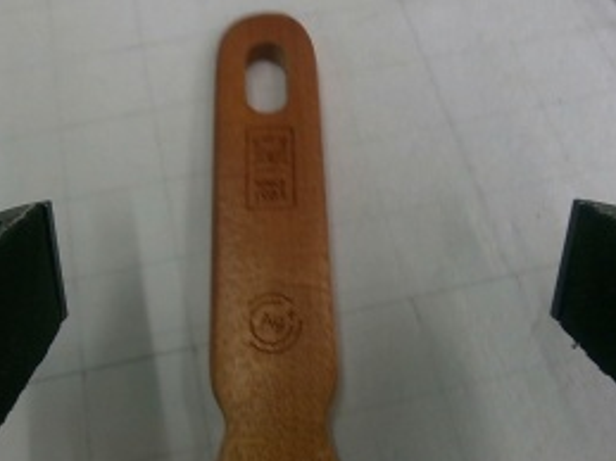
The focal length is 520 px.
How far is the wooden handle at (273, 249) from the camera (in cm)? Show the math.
Real size: about 2.5 cm
Edge pixels: (212, 251), (329, 248)
Apparent size = sqrt((329 - 212)^2 + (251 - 248)^2) = 117 px
Depth = focal length * real size / apparent size = 520 * 2.5 / 117 = 11.1 cm
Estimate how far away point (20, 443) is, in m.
0.10
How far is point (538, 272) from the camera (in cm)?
11.3
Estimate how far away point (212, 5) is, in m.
0.14
